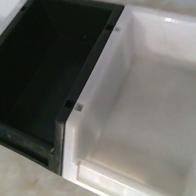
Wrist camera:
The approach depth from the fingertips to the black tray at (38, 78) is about 202 mm.
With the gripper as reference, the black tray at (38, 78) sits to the left.
